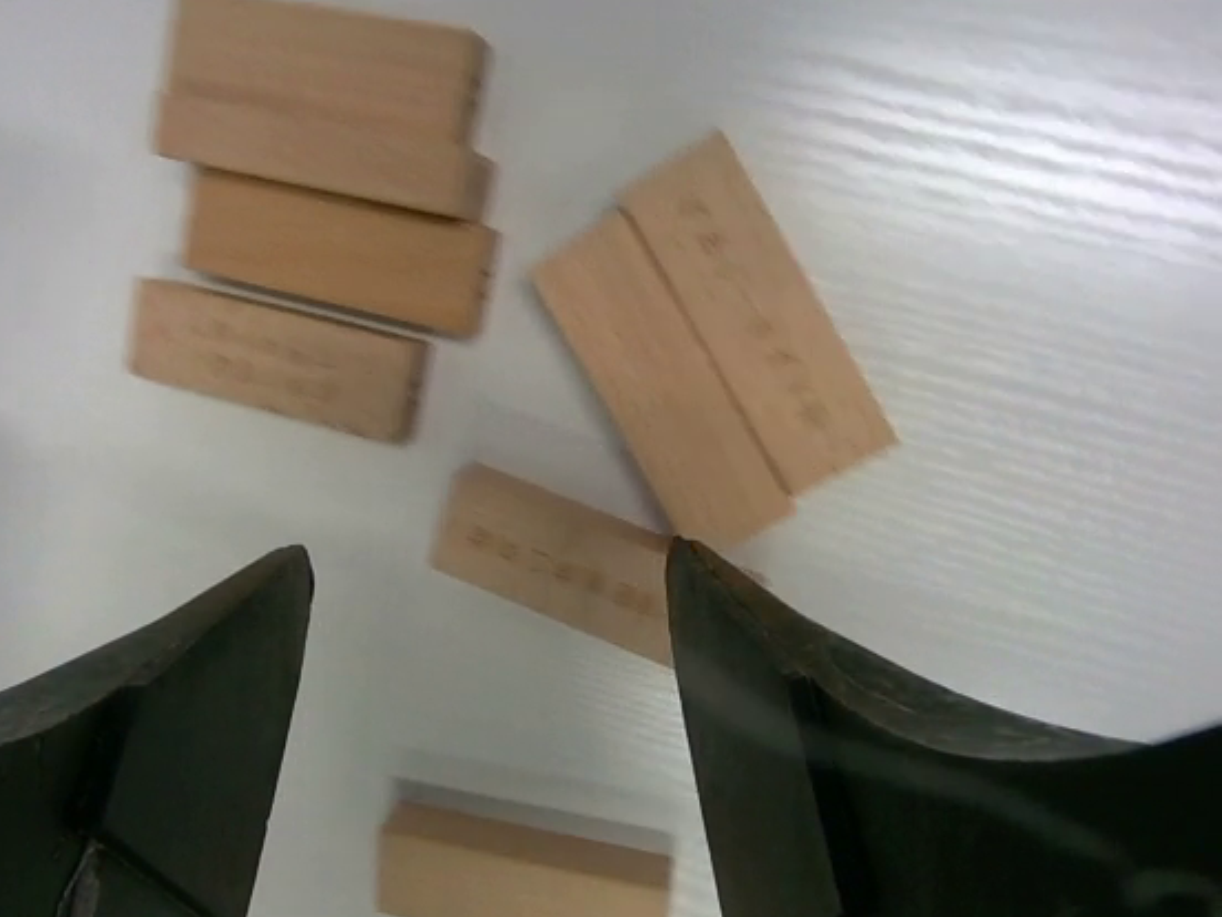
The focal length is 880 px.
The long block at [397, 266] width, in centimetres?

2.4 cm

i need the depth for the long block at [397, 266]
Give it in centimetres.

19.9 cm

